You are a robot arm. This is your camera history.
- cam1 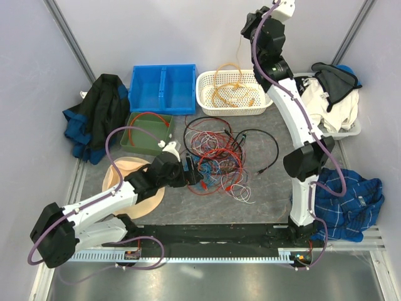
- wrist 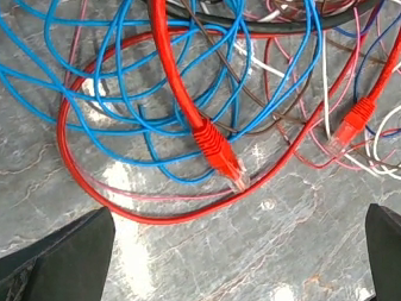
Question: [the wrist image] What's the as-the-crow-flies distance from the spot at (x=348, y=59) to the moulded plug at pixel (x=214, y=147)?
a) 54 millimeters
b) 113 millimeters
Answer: b) 113 millimeters

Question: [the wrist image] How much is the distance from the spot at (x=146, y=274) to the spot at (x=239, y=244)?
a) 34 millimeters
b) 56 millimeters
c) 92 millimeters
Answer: b) 56 millimeters

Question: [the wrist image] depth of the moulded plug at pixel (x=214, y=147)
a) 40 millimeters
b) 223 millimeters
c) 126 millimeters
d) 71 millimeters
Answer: b) 223 millimeters

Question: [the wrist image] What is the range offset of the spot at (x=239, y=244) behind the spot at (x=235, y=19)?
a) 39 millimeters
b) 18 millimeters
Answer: a) 39 millimeters

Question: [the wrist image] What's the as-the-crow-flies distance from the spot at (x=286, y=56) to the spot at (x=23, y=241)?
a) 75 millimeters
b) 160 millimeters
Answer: b) 160 millimeters

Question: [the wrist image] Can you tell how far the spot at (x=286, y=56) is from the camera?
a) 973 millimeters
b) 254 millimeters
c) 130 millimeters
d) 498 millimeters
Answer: b) 254 millimeters

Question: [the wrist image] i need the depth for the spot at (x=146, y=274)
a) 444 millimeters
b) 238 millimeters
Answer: b) 238 millimeters

